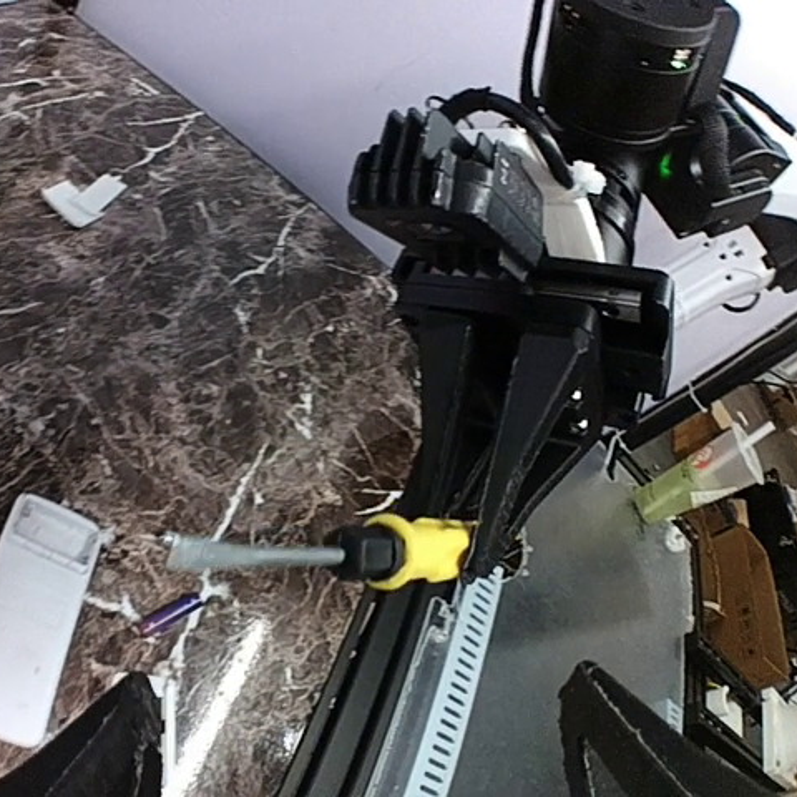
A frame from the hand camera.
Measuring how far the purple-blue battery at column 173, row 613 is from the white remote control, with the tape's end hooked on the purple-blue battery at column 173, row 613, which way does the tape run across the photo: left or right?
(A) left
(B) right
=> A
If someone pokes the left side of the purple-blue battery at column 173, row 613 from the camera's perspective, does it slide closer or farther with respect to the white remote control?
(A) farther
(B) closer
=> A
